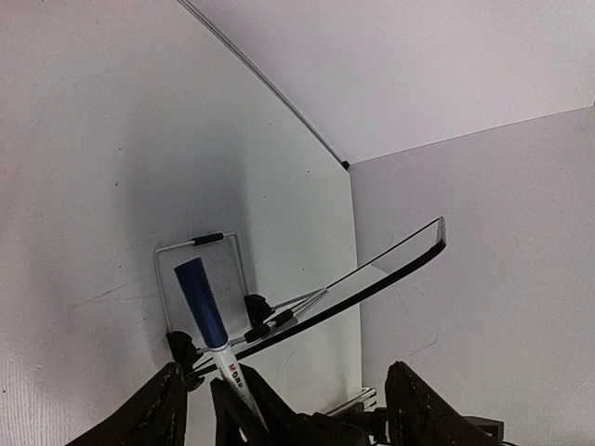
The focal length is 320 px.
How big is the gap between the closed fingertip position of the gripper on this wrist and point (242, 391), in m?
0.056

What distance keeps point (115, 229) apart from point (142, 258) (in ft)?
0.153

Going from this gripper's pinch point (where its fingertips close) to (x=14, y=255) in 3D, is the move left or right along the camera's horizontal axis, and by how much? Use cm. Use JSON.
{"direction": "left", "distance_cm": 24.0}

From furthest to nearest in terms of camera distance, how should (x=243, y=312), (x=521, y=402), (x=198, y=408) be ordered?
(x=521, y=402)
(x=243, y=312)
(x=198, y=408)

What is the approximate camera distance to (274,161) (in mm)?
633

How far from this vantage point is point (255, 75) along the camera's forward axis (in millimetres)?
634

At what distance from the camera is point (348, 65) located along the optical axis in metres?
0.690

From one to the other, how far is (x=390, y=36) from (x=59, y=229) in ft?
2.301

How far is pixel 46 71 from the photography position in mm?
244

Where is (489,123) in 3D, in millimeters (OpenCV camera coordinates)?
(646, -304, 853)

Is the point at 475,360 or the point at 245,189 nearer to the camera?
the point at 245,189

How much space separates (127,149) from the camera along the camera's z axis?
336 millimetres

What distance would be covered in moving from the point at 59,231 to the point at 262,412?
0.248 meters

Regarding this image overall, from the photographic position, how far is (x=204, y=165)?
45.2 cm

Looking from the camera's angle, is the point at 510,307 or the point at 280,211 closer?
the point at 280,211

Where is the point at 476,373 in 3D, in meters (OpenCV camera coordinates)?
(0.516, 0.432, 0.695)

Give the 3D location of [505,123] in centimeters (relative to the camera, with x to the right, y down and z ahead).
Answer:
(70.6, -30.8, 84.0)

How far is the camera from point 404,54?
644 millimetres

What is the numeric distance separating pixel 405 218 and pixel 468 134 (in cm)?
36.4

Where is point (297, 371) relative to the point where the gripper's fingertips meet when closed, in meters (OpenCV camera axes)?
(0.014, 0.237, 0.454)

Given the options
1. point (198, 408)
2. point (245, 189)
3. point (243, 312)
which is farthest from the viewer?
point (245, 189)

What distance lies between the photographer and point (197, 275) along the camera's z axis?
0.124 metres

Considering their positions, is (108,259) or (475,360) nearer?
(108,259)

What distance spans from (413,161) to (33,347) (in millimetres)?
1068

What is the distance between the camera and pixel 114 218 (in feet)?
1.003

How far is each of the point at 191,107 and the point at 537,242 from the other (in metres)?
0.927

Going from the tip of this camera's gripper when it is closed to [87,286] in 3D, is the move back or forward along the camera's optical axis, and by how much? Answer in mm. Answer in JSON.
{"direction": "forward", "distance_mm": 169}
